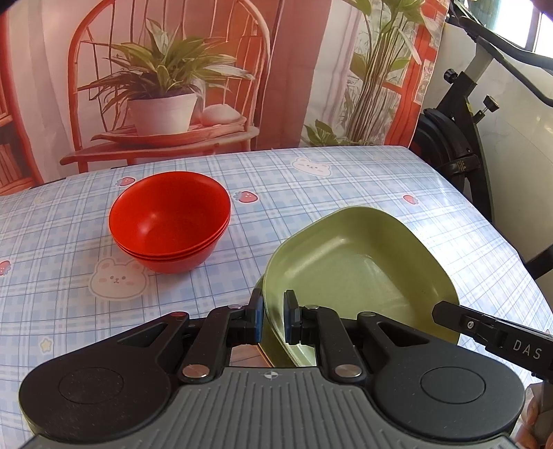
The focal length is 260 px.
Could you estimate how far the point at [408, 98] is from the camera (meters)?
0.600 meters
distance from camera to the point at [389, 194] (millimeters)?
389 millimeters
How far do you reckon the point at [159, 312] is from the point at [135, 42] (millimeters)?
451 millimeters
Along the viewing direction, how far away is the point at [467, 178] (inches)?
25.4 inches
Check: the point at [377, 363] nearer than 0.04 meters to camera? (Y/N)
N
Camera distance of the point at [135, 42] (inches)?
12.5 inches
